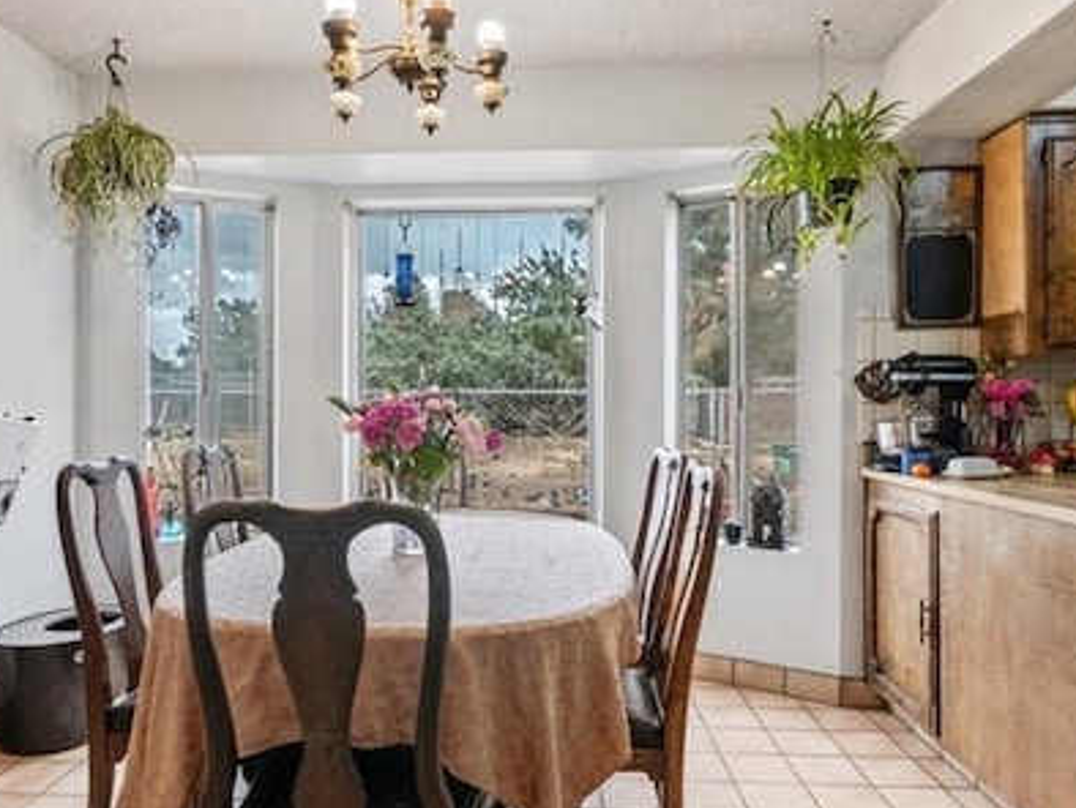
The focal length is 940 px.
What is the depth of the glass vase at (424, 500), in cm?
240.2
